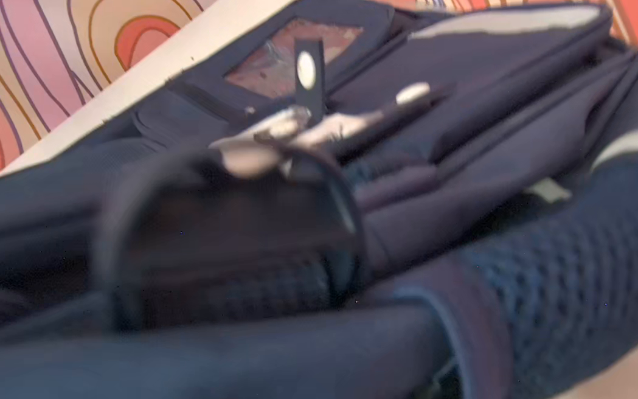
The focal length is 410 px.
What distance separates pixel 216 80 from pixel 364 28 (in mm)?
124

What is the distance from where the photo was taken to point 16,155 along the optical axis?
0.63 metres

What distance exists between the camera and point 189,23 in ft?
2.01

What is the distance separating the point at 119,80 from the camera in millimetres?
585

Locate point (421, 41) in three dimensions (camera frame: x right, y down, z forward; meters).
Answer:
(0.062, -0.085, 0.246)

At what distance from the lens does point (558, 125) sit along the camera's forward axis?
0.386ft

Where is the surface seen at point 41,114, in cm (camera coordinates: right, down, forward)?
(-35.1, -9.5, 62.8)

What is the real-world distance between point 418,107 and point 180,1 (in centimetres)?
59.8

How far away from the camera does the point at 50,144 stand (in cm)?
54.8

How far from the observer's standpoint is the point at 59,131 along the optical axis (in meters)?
0.56

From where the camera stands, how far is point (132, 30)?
643mm

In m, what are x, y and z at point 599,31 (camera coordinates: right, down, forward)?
(0.115, -0.064, 0.159)

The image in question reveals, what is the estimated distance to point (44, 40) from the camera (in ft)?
1.98

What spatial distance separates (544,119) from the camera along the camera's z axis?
0.402ft
